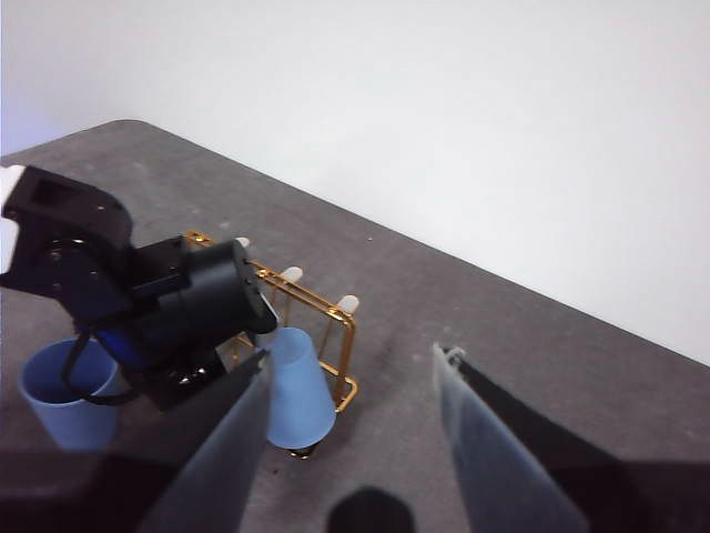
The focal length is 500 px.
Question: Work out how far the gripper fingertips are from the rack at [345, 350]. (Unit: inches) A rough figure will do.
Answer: 16

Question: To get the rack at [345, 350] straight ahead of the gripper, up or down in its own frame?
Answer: down

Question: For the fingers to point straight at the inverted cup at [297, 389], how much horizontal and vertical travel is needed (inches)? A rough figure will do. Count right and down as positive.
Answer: [-2, 9]

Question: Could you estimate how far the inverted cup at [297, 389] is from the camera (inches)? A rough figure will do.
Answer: 19

